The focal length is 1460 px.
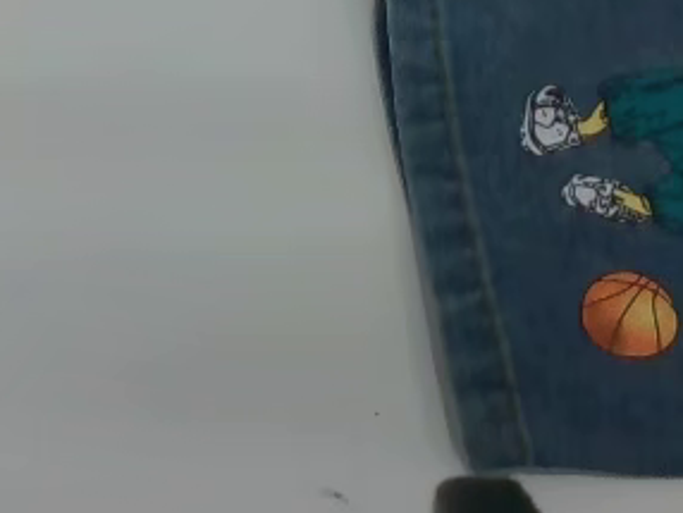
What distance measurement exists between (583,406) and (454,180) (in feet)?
0.267

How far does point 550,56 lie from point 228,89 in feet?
0.337

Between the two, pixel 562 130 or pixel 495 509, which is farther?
pixel 562 130

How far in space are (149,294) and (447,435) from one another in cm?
9.9

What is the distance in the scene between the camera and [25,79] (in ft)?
1.579

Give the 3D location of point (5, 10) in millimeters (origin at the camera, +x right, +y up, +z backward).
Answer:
(-115, 85, -497)

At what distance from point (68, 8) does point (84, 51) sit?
20 mm

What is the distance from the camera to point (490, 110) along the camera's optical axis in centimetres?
45.8

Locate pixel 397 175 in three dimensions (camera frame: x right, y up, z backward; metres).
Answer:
(0.017, 0.025, -0.454)

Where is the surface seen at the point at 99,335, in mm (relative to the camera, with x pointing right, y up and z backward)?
(-72, -24, -431)

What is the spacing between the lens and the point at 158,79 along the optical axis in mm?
478

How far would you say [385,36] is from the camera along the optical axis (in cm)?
48.2

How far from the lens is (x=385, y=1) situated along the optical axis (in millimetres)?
485

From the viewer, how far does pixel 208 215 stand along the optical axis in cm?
45.0

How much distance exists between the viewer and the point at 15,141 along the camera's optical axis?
469mm

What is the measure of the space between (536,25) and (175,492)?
0.619 ft

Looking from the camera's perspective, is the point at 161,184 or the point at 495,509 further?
the point at 161,184

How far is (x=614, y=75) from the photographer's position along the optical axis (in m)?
0.461

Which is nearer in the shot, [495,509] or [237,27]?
[495,509]

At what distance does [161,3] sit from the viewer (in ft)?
1.624

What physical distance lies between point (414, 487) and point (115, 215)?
128mm
